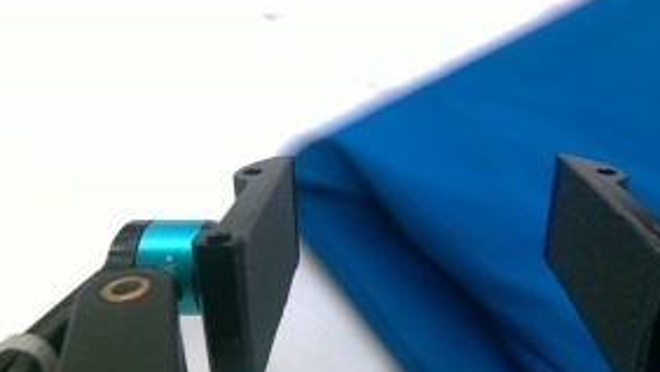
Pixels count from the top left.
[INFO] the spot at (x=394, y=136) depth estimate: 17.9 centimeters
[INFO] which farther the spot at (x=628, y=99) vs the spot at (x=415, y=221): the spot at (x=628, y=99)
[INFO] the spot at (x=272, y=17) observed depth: 20.8 centimeters
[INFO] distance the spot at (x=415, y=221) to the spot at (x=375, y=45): 8.2 centimeters
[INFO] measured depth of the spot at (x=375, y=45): 20.5 centimeters
